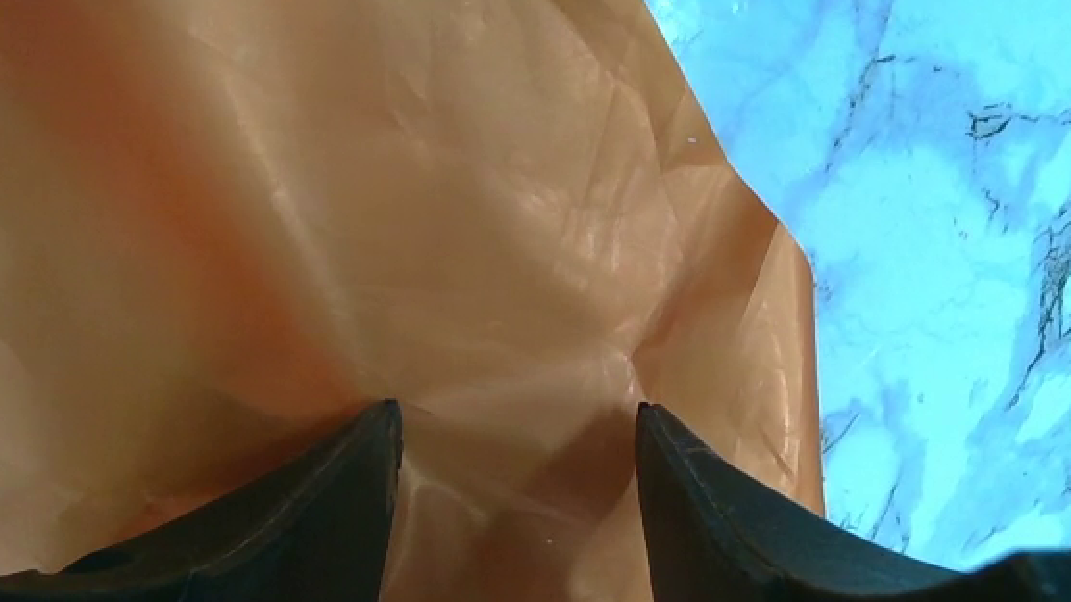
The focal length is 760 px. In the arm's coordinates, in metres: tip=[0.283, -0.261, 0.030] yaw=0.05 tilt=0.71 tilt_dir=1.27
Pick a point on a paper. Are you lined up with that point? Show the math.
Paper: at (304, 135)
Where the gripper would land if lowered vertically: (513, 419)
Error right in the picture ≈ -0.036 m
Error up in the picture ≈ 0.055 m
Picture right, in the arm's axes = (cos(yaw), sin(yaw)) = (cos(0.05), sin(0.05)) = (0.999, 0.050)
Picture up, in the arm's axes = (-sin(yaw), cos(yaw)) = (-0.050, 0.999)
Move = error right × picture right + error up × picture up = -0.036 × (0.999, 0.050) + 0.055 × (-0.050, 0.999) = (-0.039, 0.053) m
Goal = tip + move = (0.283, -0.261) + (-0.039, 0.053) = (0.244, -0.208) m
Distance to move = √((-0.039)² + 0.053²) = 0.066 m
Lined up (within 0.02 m)? 0.066 ≥ 0.02, so no
